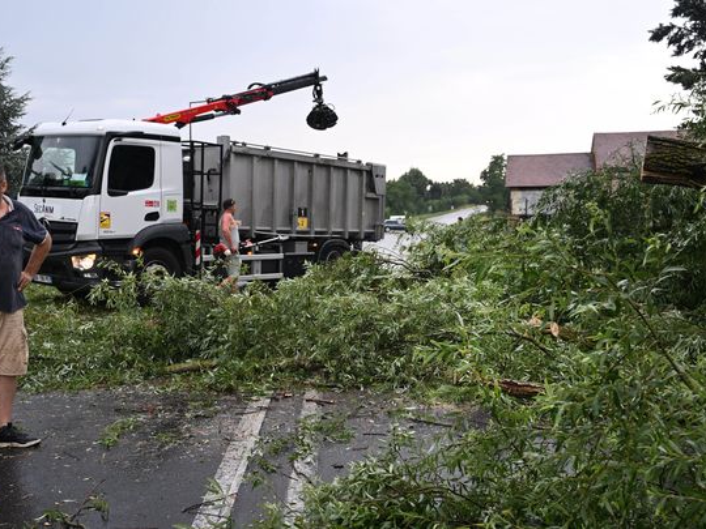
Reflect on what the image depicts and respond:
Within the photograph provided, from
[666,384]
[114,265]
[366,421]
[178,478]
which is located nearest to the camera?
[666,384]

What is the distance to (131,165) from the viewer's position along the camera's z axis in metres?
11.4

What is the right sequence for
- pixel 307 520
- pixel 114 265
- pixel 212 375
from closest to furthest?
pixel 307 520
pixel 212 375
pixel 114 265

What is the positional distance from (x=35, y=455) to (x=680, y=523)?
3889 mm

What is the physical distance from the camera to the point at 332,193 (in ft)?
55.6

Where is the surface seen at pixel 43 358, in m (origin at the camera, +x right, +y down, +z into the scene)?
(-3.01, 0.92, 7.30)

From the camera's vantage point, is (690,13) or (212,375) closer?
(212,375)

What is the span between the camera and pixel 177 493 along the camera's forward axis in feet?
13.2

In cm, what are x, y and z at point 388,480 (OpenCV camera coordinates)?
(14, 87, 308)

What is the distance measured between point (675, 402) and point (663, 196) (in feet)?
18.8

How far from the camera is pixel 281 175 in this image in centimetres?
1532

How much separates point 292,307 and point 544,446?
453 cm

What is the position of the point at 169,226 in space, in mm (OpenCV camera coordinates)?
(-2878, -594, 11810)

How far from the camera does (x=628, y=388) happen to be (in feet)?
6.97

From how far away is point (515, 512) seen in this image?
272 cm

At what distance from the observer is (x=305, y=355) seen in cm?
681

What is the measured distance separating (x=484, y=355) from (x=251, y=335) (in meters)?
4.35

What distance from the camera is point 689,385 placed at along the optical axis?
2.15 meters

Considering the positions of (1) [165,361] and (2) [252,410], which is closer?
(2) [252,410]

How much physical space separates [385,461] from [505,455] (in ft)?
1.88

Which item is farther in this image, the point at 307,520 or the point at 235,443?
the point at 235,443

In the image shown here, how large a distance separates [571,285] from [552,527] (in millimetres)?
790

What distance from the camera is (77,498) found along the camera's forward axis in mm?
3937
